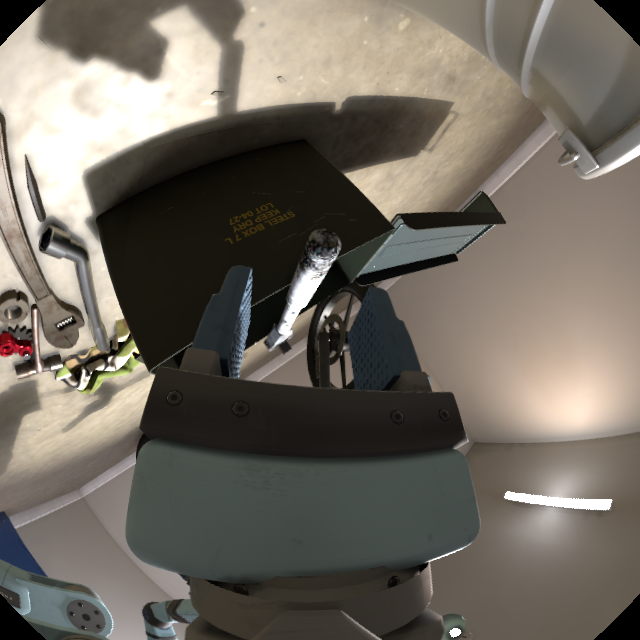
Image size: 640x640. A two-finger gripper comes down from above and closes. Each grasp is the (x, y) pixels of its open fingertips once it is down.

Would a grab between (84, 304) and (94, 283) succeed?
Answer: No

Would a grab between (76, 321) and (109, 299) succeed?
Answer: No

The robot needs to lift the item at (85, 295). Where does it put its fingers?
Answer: [[75, 300], [102, 288]]

